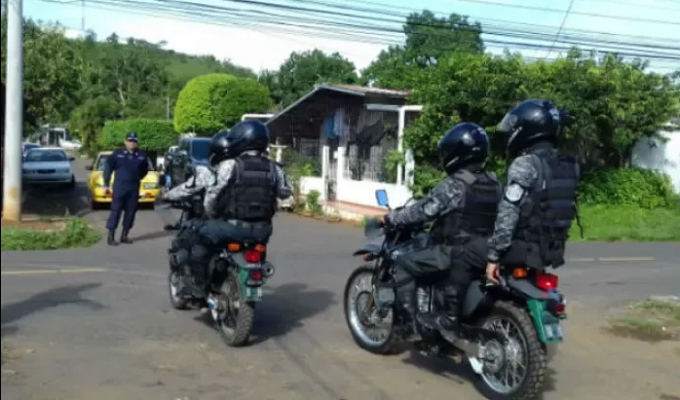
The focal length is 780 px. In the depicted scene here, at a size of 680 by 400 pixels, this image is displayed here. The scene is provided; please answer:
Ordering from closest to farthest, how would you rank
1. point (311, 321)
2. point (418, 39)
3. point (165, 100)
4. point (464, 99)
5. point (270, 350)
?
point (270, 350)
point (311, 321)
point (464, 99)
point (418, 39)
point (165, 100)

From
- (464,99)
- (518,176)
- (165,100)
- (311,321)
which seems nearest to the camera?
(518,176)

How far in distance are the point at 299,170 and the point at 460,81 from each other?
6.37 meters

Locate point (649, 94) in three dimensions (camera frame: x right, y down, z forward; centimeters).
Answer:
(836, -284, 2093)

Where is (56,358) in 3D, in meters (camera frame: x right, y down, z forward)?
(-2.20, 1.23, 6.16)

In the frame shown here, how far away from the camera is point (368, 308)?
6.69 metres

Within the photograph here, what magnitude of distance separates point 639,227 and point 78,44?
59.5 feet

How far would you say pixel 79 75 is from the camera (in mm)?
23295

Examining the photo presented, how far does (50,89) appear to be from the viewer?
2080 cm

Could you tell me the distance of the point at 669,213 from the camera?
20.8m

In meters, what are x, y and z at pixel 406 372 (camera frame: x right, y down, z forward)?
(0.52, 1.33, 6.08)

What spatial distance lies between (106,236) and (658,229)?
12.8 meters

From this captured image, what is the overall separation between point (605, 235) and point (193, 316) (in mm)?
12497

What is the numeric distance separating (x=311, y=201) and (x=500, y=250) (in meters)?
15.1

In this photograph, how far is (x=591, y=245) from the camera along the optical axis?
52.8ft

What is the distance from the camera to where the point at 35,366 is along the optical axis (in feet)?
19.5

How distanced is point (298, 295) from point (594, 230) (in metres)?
11.2

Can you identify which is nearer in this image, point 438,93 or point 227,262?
point 227,262

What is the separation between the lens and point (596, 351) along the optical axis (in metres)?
6.96

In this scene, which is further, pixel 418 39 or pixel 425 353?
pixel 418 39

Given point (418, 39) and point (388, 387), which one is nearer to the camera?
point (388, 387)

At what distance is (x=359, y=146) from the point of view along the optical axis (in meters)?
22.3

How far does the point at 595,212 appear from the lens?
20169 millimetres
